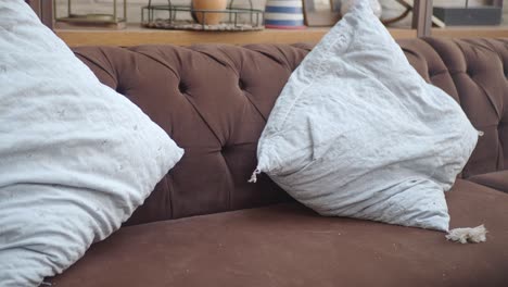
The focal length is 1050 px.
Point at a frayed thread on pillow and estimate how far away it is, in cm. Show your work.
Location: (468, 235)
Edge pixels: (446, 236), (486, 233)
Size in the image = √((486 - 446)² + (236 - 233)²) = 40 px
Physical size ≈ 6.5 cm
Depth = focal length · physical size / size in the image = 1050 · 6.5 / 40 = 170.6 cm
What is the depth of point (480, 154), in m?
2.10
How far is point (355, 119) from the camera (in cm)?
181.2
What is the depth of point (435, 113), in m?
1.89
